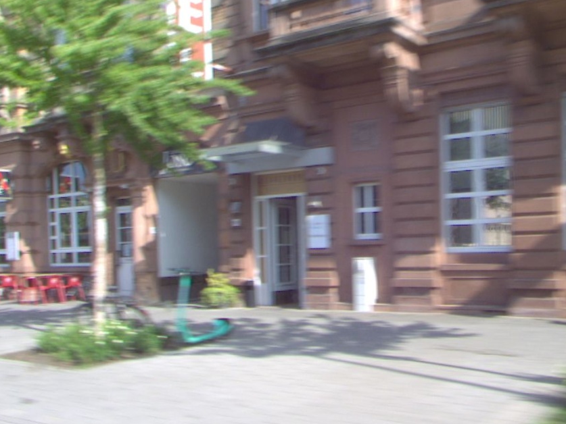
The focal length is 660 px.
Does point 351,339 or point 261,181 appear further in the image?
point 261,181

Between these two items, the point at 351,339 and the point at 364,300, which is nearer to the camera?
the point at 351,339

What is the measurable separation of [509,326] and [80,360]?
251 inches

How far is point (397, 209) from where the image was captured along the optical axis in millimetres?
12629

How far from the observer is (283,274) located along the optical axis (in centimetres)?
1619

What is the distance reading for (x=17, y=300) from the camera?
20.1 meters

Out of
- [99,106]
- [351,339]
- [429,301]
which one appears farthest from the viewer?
[429,301]

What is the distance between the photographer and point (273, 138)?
1478cm

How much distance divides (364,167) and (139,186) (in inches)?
252

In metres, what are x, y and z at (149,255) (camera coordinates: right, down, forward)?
(-3.30, 1.08, 17.22)

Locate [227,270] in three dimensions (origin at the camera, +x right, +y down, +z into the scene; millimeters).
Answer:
(-1224, 1297, 15485)

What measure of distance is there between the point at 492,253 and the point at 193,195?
30.3ft

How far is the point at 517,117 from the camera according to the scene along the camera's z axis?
11165 millimetres

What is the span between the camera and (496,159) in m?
12.1

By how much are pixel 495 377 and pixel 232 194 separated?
9.41 m

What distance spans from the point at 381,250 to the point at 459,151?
2.40m

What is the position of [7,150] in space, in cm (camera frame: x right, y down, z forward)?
(-791, -165, 2078)

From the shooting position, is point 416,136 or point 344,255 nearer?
point 416,136

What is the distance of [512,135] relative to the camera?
1117cm

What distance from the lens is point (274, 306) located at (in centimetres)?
1518

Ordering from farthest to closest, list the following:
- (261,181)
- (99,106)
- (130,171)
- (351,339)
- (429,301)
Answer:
(130,171) > (261,181) > (429,301) > (99,106) > (351,339)

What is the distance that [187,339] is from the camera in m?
9.96

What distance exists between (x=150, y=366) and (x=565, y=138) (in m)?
7.49
